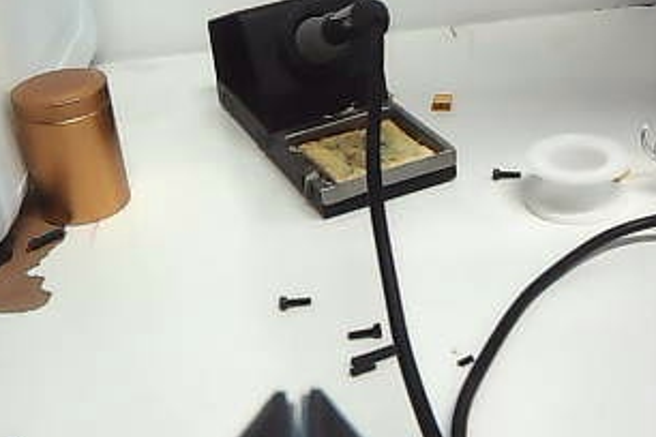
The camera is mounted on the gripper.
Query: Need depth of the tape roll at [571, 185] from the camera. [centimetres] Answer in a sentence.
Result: The camera is separated from the tape roll at [571, 185] by 41.3cm.
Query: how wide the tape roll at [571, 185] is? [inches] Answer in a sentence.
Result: The physical width of the tape roll at [571, 185] comes out to 1.6in.
